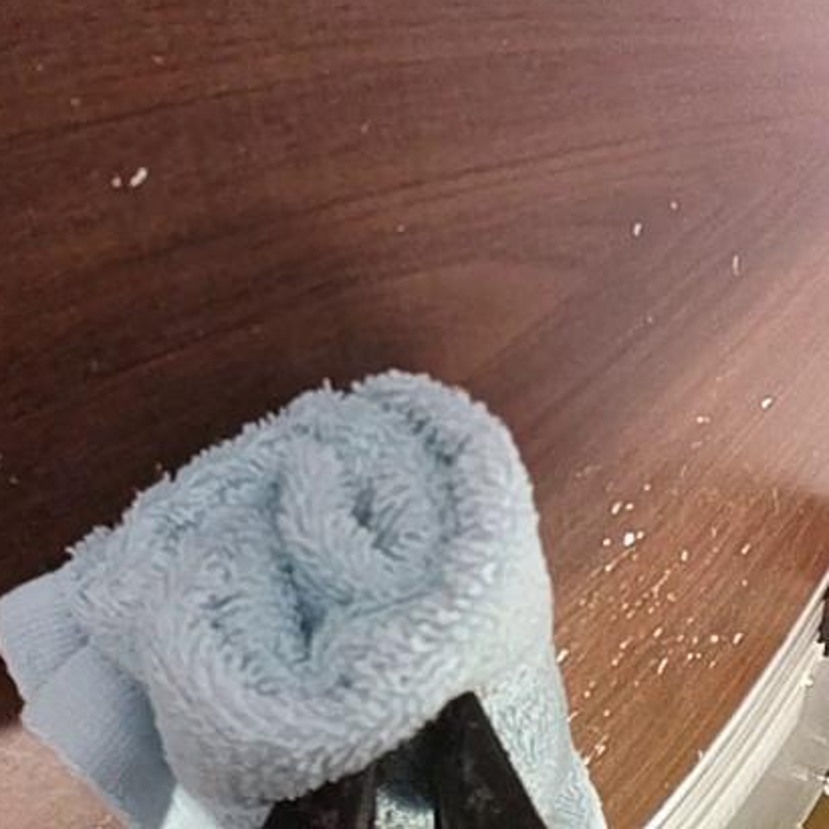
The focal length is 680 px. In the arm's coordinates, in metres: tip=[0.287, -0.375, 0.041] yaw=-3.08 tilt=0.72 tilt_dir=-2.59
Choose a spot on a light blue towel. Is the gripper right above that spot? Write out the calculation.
Light blue towel: pixel (333, 575)
Where the gripper would land: (287, 628)
Error right in the image ≈ -0.015 m (as if seen from straight overhead; perspective puts the point's pixel right of the landing spot)
Error up in the image ≈ 0.031 m
Image right, in the arm's axes = (cos(yaw), sin(yaw)) = (cos(-3.08), sin(-3.08)) = (-0.998, -0.062)
Image up, in the arm's axes = (-sin(yaw), cos(yaw)) = (0.062, -0.998)
Move = error right × image right + error up × image up = -0.015 × (-0.998, -0.062) + 0.031 × (0.062, -0.998) = (0.017, -0.030) m
New position = tip + move = (0.287, -0.375) + (0.017, -0.030) = (0.304, -0.405) m
Length of the move = √(0.017² + (-0.030)²) = 0.034 m
Lined up (within 0.02 m)? 0.034 ≥ 0.02, so no
